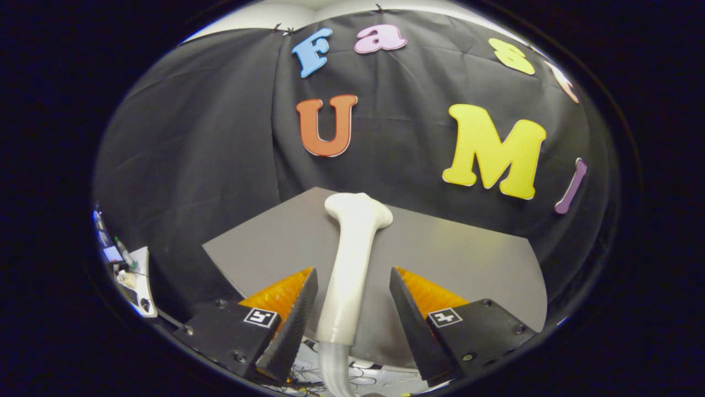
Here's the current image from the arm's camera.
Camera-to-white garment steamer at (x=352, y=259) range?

172 mm.

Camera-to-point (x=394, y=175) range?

611 mm.

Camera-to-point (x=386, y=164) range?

605 mm.

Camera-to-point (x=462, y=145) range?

455 mm.

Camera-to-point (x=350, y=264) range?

166 mm.

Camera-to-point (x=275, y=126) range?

675 mm.

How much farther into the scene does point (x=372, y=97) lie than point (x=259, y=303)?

432 mm.

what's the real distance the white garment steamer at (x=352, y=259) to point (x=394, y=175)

491 mm.

